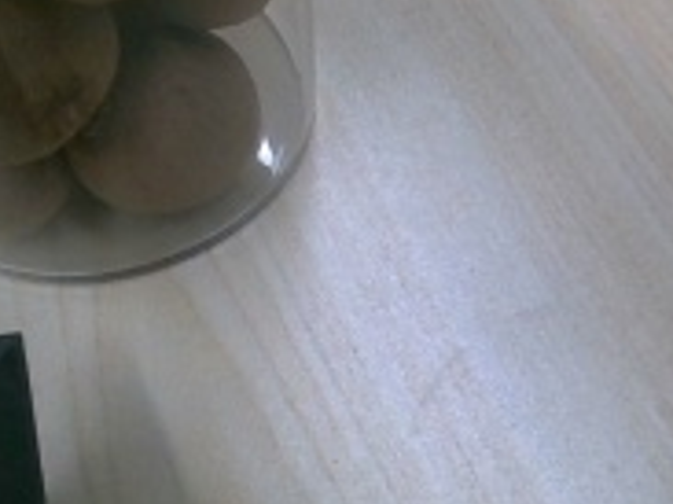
Could you figure out which of point (660, 5) and point (634, 358) is farther away? Reply in plain English.

Point (660, 5) is more distant.

Which object lies further away from the lens, point (167, 27) or point (387, 119)? Reply in plain English.

Point (387, 119) is further away.

I'd like the distance from the camera to point (593, 355). Reply in plain English.

I'd estimate 126 mm.

what depth is point (292, 90) at
Reply in plain English.

It's 137 mm away.

What is the Euclidean distance between point (387, 119) and point (292, 90)? Reply in plain English.

Around 24 mm, point to point.

Tell me how far it is between point (182, 362) and point (593, 355). Reply in plain English.

They're about 66 mm apart.

Let me know the depth of point (182, 362). Reply in plain English.

129 mm, roughly.

